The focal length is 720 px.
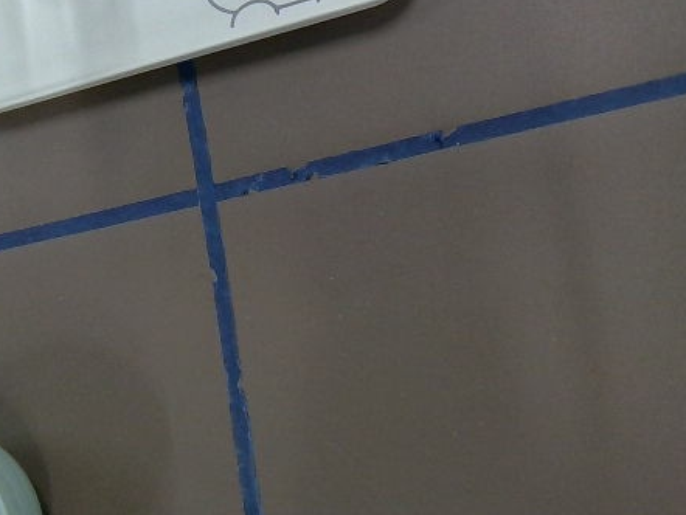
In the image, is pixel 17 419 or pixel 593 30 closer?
pixel 593 30

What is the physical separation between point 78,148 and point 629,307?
30.9 centimetres

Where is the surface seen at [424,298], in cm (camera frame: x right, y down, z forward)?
(4.1, 2.0, 36.0)

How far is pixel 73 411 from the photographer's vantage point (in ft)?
1.33

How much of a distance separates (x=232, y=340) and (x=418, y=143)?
0.14 meters

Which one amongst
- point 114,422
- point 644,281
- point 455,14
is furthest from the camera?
point 114,422

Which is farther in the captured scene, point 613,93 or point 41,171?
point 41,171

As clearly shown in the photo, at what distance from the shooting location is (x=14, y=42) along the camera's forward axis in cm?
42.4

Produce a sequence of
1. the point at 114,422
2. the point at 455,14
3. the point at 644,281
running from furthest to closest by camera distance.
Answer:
the point at 114,422
the point at 455,14
the point at 644,281

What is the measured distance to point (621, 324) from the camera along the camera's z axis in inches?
13.28

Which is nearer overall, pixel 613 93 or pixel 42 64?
pixel 613 93

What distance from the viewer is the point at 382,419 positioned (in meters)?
0.36

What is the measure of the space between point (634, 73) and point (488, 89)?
0.07 m

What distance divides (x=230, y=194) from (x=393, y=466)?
164mm

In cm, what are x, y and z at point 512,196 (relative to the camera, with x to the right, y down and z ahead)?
(8.3, -3.0, 35.1)

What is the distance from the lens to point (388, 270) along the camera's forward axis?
1.196ft

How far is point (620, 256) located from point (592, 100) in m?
0.08

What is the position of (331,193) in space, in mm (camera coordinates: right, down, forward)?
(-6, -34, 374)

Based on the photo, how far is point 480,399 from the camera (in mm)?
351

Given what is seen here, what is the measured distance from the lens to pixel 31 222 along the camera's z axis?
41.8 cm

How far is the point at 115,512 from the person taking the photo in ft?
1.30

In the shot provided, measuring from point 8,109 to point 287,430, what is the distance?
0.25 m

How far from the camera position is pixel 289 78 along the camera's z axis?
38.2 centimetres
